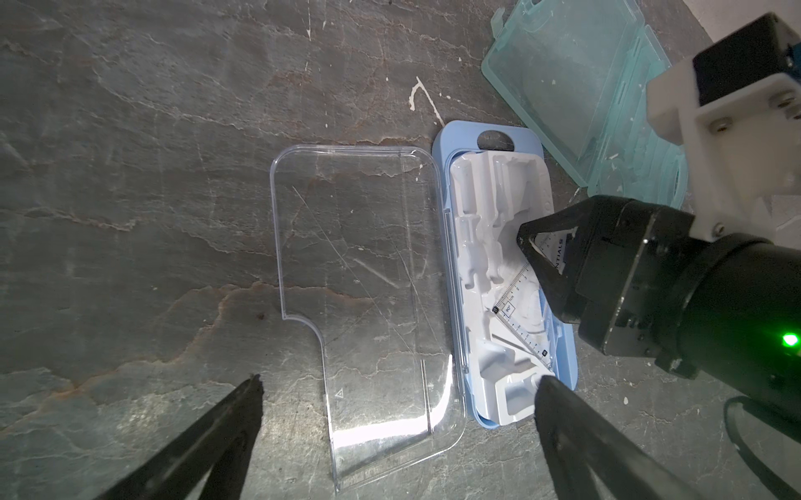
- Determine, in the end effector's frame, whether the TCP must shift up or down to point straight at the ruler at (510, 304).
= down
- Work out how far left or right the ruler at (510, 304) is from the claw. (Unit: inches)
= 3.1 right
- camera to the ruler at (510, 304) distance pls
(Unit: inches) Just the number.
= 7.9
